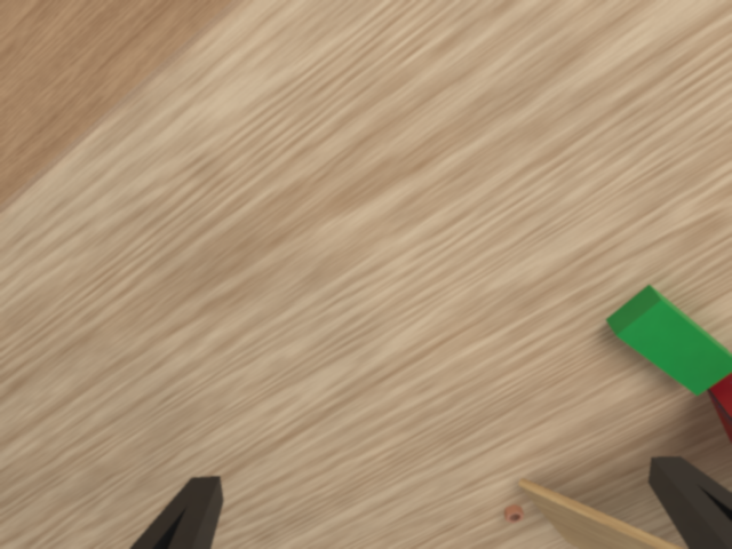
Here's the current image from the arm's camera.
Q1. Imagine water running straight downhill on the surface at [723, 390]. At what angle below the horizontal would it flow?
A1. approx. 90 deg

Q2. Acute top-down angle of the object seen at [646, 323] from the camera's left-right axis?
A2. approx. 40 deg

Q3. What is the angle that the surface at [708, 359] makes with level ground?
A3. approx. 0 deg

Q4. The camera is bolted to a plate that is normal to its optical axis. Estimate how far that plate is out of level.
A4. approx. 35 deg

